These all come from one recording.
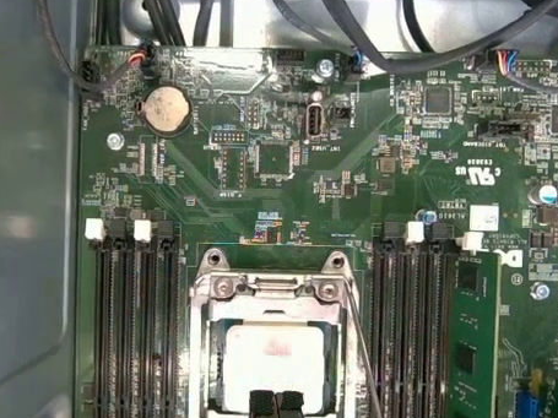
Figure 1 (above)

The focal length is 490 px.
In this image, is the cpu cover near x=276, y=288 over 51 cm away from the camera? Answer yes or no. no
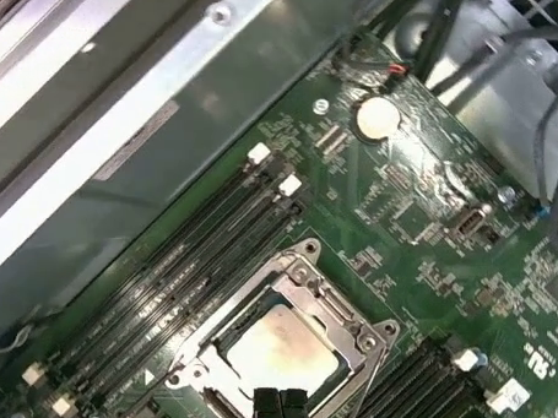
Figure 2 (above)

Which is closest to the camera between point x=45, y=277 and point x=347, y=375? Point x=45, y=277 is in front.
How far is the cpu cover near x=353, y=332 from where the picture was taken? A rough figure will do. Somewhere near 24 cm.
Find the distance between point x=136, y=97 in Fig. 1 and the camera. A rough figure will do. Estimated at 22 cm.
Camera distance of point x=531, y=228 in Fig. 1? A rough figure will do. Maybe 23 cm.
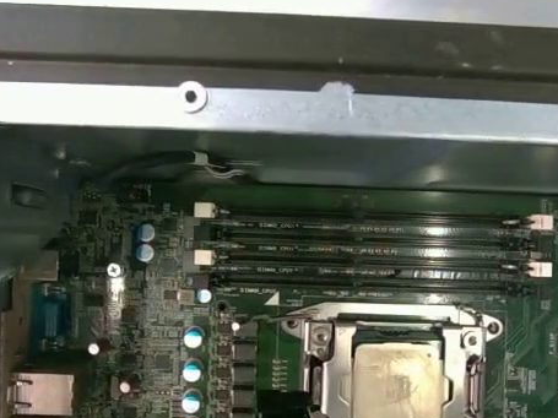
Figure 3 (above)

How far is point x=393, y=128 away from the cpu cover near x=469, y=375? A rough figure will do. Estimated: 18 cm.
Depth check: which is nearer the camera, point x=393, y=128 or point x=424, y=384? Point x=393, y=128 is closer.
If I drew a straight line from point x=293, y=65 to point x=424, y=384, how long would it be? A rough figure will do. Around 18 cm.
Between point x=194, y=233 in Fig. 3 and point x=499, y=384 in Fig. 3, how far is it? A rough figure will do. I get 16 cm.
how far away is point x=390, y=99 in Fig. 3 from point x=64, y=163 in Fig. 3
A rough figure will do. Best guess: 12 cm.
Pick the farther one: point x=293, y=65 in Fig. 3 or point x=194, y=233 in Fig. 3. Point x=194, y=233 in Fig. 3 is deeper.
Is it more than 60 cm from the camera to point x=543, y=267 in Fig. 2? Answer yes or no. no
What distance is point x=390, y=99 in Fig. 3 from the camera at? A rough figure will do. 8 cm, roughly.
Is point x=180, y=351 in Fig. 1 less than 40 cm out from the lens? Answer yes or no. yes
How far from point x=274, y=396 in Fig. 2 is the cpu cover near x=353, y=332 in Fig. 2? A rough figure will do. My estimate is 10 cm.
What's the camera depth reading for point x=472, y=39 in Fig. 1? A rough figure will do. Approximately 24 cm.
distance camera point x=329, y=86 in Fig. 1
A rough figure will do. I'd say 22 cm.
